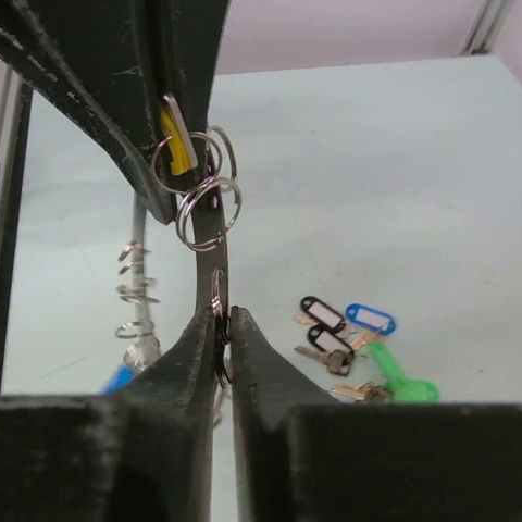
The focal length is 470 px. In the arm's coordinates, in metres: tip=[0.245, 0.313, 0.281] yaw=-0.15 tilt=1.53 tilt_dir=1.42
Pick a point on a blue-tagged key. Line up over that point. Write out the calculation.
Blue-tagged key: pixel (370, 318)
Where the gripper would land: (223, 316)
Offset right in the picture ~ 0.148 m
Offset up in the picture ~ 0.155 m
Picture right, in the arm's axes = (cos(yaw), sin(yaw)) = (cos(-0.15), sin(-0.15)) = (0.989, -0.149)
Picture up, in the arm's axes = (-sin(yaw), cos(yaw)) = (0.149, 0.989)
Move = offset right * picture right + offset up * picture up = 0.148 * (0.989, -0.149) + 0.155 * (0.149, 0.989) = (0.169, 0.131) m
New position = tip + move = (0.245, 0.313) + (0.169, 0.131) = (0.414, 0.444) m
Length of the move = sqrt(0.169**2 + 0.131**2) = 0.214 m
Lined up to begin with (within 0.02 m)? 0.214 >= 0.02, so no
